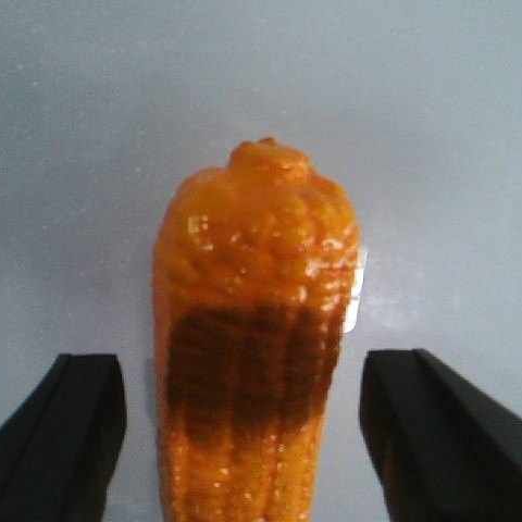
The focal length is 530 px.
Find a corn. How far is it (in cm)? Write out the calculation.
Pixel: (257, 245)
Edges: (154, 330), (340, 330)
Size in pixels = 340 - 154 = 186 px
Real size ≈ 4.1 cm
Distance from the camera = focal length · real size / size in pixels = 530 · 4.1 / 186 = 11.7 cm
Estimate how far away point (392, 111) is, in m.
0.14
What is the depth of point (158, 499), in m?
0.18
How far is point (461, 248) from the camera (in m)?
0.15
